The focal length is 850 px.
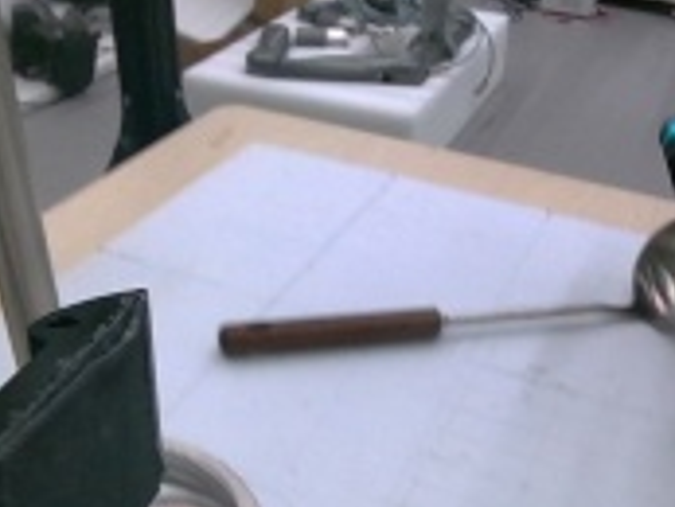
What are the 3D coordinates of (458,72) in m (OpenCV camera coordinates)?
(0.305, -0.451, 2.129)

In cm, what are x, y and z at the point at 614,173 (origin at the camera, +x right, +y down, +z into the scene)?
(68.3, -19.5, 206.0)

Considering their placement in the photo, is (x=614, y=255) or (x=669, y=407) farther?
(x=614, y=255)

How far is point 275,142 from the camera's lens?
2.464 ft

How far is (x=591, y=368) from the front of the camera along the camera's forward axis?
0.471 metres

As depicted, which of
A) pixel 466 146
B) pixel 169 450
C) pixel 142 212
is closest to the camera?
pixel 169 450

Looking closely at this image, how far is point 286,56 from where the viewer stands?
2081 mm

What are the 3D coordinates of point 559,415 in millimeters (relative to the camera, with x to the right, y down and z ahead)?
(118, 86, 438)

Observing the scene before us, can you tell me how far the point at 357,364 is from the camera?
1.543 ft

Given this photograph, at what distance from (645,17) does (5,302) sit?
333.3 cm

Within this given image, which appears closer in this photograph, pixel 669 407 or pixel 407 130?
pixel 669 407

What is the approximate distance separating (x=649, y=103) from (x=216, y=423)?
7.617ft

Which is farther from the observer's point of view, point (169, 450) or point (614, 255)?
point (614, 255)

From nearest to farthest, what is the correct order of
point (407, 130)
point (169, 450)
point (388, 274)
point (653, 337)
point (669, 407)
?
point (169, 450) < point (669, 407) < point (653, 337) < point (388, 274) < point (407, 130)

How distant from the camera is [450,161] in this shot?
725mm

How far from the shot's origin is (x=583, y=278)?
552 millimetres

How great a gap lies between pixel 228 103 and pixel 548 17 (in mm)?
1623

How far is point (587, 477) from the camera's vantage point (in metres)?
0.399

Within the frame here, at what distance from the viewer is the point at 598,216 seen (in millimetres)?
651

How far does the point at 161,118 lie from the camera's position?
5.008ft

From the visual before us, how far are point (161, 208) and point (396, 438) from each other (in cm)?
27.6

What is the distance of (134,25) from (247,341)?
3.716ft

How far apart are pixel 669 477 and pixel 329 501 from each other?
16.6 centimetres
